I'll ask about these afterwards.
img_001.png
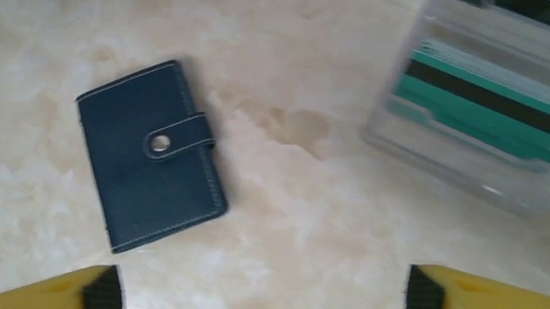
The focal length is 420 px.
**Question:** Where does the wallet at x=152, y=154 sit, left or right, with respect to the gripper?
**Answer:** left

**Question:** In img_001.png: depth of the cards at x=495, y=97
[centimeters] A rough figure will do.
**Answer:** 20

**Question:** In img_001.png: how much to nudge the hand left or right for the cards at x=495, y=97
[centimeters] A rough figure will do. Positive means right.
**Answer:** +11

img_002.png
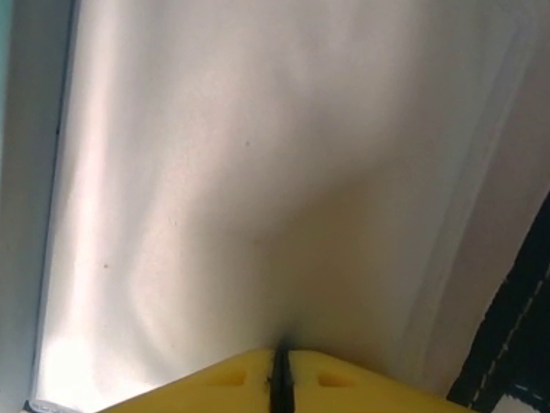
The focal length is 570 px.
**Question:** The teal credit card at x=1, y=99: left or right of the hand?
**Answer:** left

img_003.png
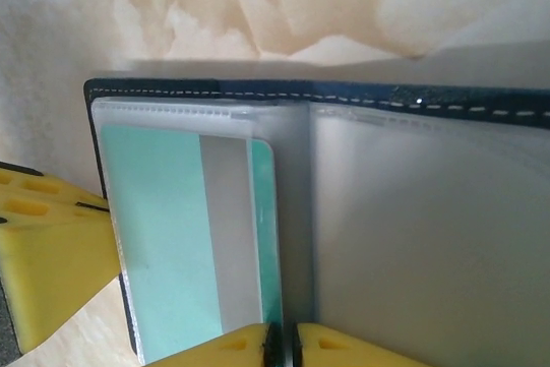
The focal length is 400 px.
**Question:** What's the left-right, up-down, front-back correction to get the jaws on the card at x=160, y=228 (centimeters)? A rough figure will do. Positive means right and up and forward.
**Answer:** -3, +2, +2

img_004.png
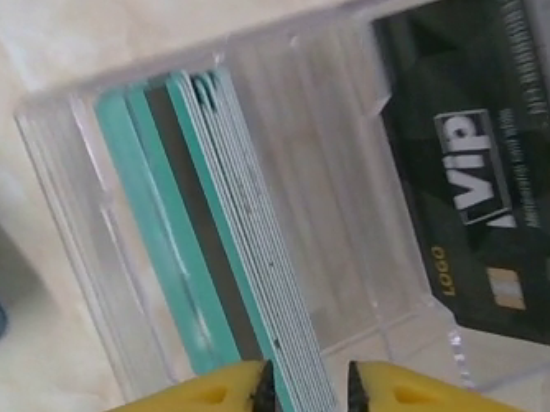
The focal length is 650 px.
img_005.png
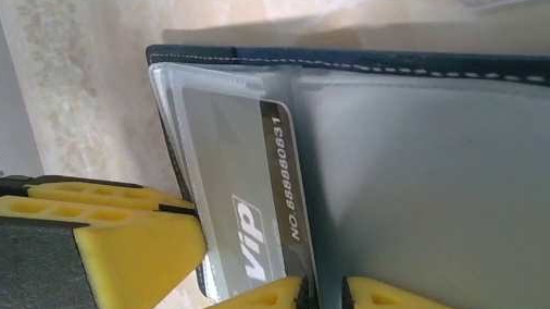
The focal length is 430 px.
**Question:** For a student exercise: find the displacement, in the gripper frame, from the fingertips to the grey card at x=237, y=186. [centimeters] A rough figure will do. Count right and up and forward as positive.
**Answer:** -2, +1, +3

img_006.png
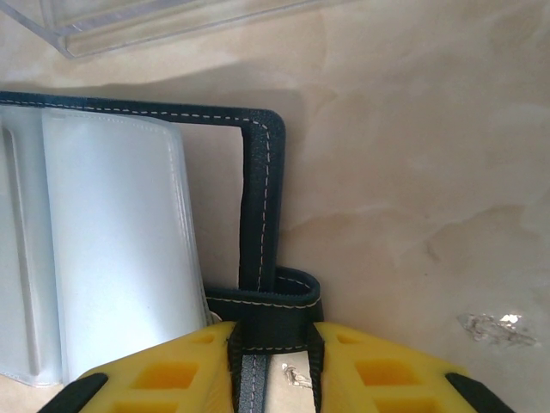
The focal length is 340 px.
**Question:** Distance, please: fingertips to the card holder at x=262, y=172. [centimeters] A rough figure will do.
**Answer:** 5

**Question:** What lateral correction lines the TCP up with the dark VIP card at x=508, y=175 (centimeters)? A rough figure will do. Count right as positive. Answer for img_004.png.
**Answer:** +5

